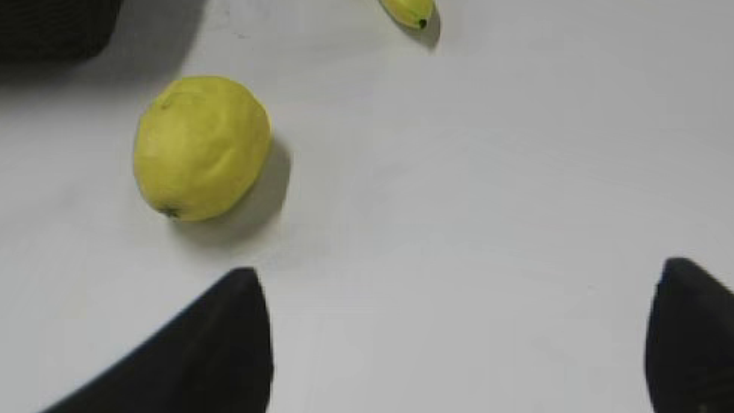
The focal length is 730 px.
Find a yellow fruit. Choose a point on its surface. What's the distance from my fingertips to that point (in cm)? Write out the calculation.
Where the fingertips would meet: at (464, 326), depth ≈ 12.1 cm
Yellow fruit: at (202, 146), depth ≈ 34.1 cm
Ahead = object depth − fingertip depth = 34.1 − 12.1 = 22.0 cm
Right of the fingertips ≈ -12.4 cm
Down from the fingertips ≈ -3.7 cm
Total distance = √(ahead² + right² + down²) = √(22.0² + (-12.4)² + (-3.7)²) = 25.5 cm
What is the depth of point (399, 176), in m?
0.387
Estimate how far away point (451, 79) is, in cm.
42.8
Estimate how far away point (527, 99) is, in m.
0.416
